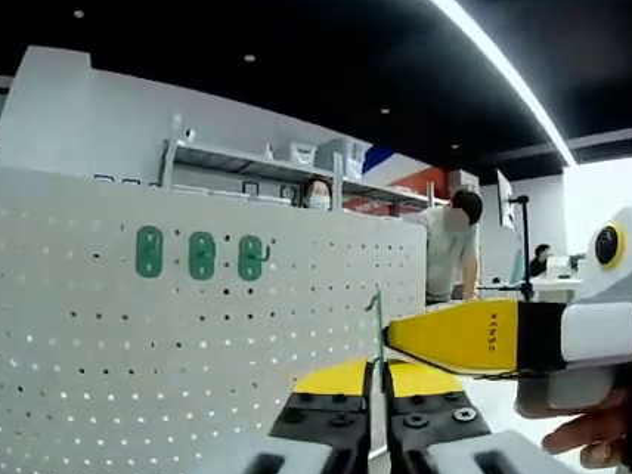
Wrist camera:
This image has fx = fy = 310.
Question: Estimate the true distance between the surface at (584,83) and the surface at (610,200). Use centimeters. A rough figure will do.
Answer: 274 cm.

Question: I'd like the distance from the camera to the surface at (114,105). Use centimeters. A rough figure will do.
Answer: 215 cm.

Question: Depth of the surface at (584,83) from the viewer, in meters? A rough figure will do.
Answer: 2.16 m.

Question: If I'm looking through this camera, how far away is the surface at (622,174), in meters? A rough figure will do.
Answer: 3.35 m.

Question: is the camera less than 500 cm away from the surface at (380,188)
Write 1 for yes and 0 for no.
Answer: 1

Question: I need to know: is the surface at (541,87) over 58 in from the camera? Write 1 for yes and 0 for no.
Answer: 1

